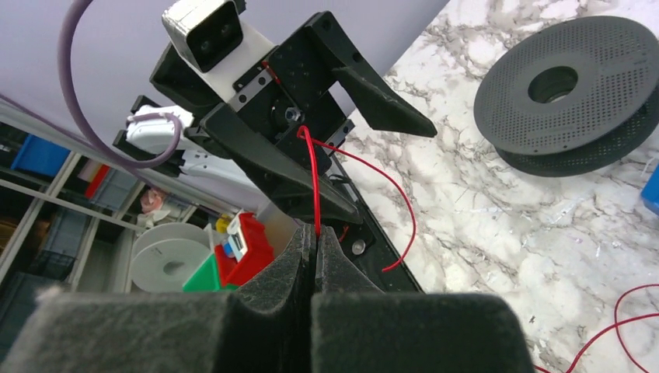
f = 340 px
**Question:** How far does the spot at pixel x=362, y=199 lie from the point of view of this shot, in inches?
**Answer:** around 26.6 inches

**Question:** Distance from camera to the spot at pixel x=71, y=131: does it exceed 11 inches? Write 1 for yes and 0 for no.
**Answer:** 1

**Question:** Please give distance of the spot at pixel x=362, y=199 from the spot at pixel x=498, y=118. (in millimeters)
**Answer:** around 300 millimeters

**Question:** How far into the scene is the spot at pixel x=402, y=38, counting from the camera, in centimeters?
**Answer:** around 80.6 centimeters

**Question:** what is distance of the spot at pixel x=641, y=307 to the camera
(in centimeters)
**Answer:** around 32.8 centimeters

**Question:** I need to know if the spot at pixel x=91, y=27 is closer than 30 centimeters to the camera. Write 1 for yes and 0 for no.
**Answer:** 0

